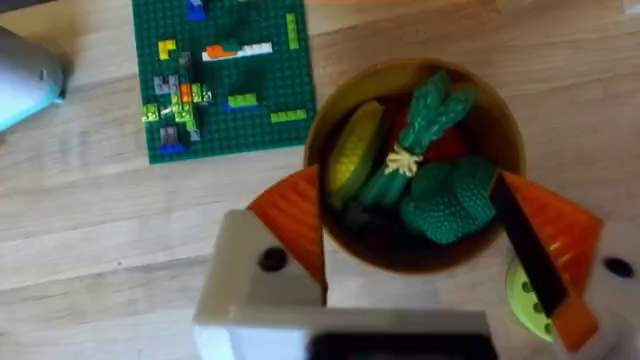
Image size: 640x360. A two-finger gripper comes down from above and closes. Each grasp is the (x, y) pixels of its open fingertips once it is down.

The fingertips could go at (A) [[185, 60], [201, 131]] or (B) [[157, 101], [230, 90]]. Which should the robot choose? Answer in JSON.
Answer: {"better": "B", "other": "slips"}

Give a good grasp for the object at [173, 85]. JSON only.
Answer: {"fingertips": [[166, 101], [221, 88]]}

